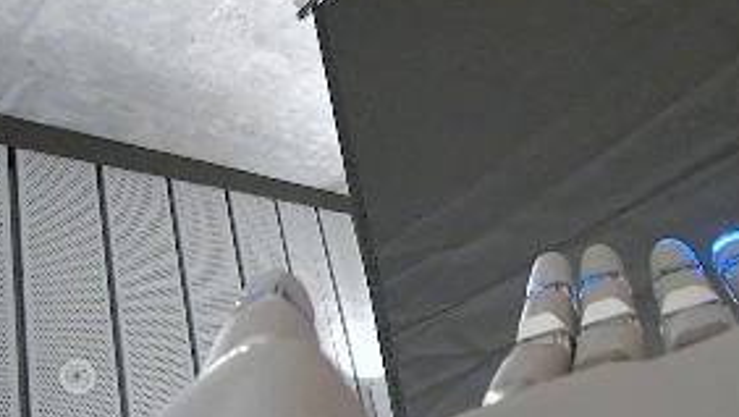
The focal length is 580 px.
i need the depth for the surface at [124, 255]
1.55 metres
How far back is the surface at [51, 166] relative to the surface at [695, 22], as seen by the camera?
0.81 metres
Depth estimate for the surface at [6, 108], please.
1.46 metres
